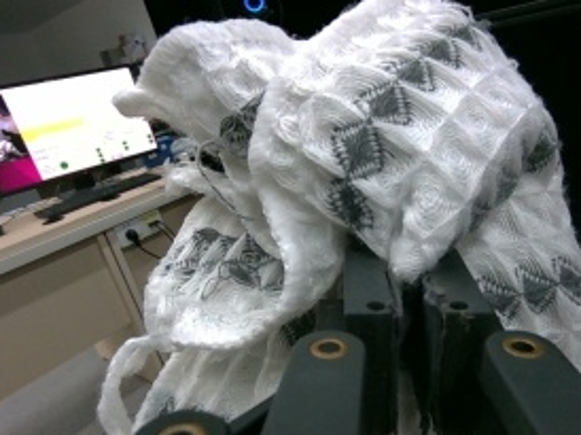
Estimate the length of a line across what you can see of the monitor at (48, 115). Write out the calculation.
Actual size ≈ 37.1 cm
Opposite edges: (42, 78), (61, 181)
Apparent size = √((61 - 42)² + (181 - 78)²) = 105 px
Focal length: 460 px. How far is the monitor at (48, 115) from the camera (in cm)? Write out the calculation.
Distance from the camera = focal length × actual size / apparent size = 460 × 37.1 / 105 = 162.5 cm
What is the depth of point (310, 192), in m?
0.095
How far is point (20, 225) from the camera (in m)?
1.511
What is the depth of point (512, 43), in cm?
103.2
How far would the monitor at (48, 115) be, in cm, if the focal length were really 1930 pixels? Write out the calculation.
Distance from the camera = focal length × actual size / apparent size = 1930 × 37.1 / 105 = 681.9 cm
